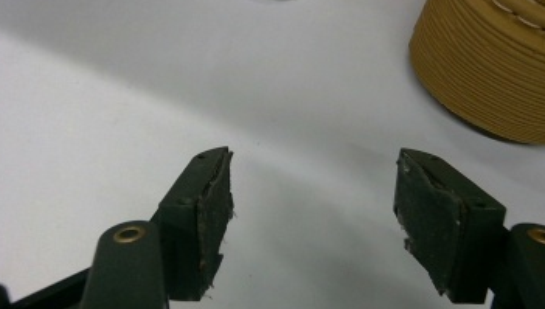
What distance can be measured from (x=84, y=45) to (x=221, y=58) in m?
0.068

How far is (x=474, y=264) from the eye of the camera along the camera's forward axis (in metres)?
0.066

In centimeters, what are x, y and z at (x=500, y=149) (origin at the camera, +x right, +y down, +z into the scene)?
(9.2, -0.2, 13.2)

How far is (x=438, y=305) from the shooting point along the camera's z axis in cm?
11.1

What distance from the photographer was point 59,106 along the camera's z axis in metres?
0.152

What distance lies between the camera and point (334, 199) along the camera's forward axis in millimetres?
128

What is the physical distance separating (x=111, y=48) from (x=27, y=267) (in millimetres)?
101

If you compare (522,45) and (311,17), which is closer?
(522,45)

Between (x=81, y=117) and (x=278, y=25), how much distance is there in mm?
99

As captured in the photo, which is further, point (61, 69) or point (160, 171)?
point (61, 69)

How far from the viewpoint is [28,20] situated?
0.572 ft

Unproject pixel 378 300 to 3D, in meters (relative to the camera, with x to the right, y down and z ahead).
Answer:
(0.036, 0.049, 0.113)

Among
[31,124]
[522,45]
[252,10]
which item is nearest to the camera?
[522,45]

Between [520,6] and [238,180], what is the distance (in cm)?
11.0

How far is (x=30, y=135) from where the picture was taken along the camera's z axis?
0.479ft

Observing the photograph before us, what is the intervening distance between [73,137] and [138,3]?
0.258ft

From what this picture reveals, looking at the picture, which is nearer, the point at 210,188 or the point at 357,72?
the point at 210,188

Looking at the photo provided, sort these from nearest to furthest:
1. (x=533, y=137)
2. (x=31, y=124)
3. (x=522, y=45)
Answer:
(x=522, y=45) < (x=533, y=137) < (x=31, y=124)

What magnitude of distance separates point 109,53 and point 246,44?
0.066 metres

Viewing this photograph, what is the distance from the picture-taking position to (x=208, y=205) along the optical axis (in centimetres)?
7.7

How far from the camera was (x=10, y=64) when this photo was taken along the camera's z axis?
0.535 ft

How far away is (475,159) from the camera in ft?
0.431

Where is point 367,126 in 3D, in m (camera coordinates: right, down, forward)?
(0.040, -0.012, 0.140)
